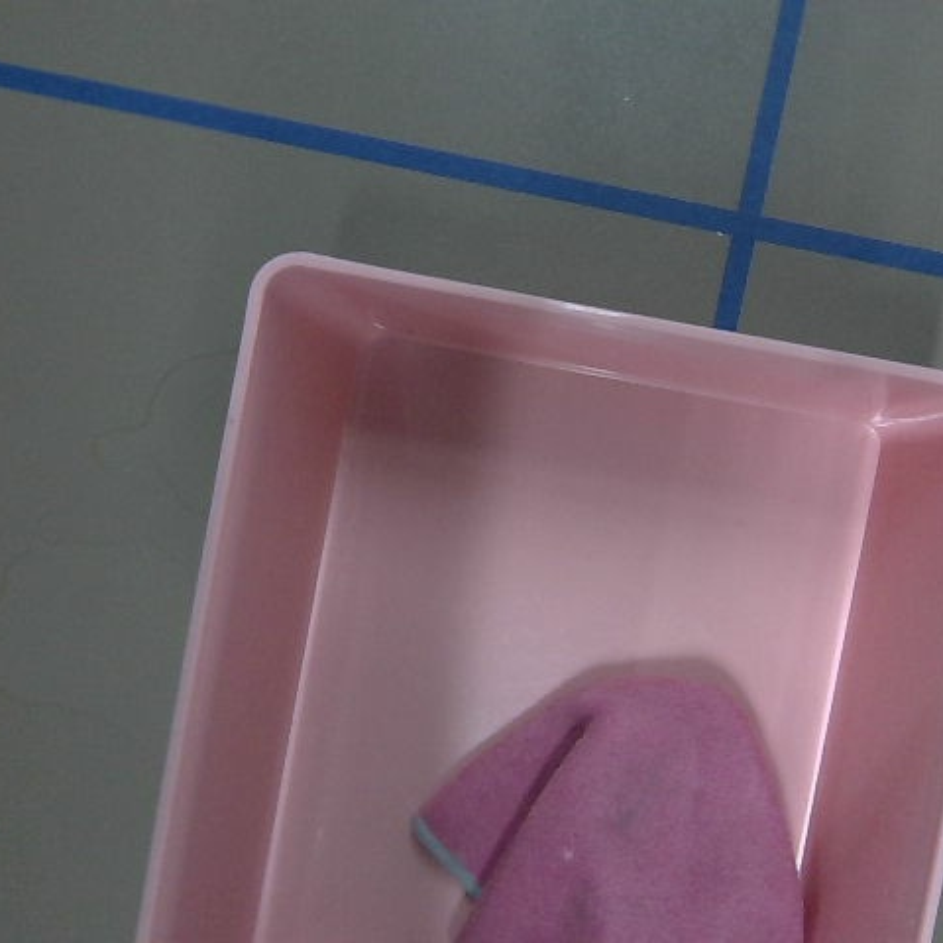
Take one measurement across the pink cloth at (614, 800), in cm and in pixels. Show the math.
True size ≈ 14.6 cm
Edge pixels: (429, 800), (780, 800)
Size in pixels = 780 − 429 = 351 px
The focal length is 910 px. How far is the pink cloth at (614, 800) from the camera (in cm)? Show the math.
Distance from the camera = focal length × true size ÷ size in pixels = 910 × 14.6 ÷ 351 = 37.9 cm
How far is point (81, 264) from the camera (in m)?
0.378
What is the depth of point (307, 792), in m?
0.380
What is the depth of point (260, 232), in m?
0.378
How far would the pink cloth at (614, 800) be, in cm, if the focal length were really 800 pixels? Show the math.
Distance from the camera = focal length × true size ÷ size in pixels = 800 × 14.6 ÷ 351 = 33.3 cm
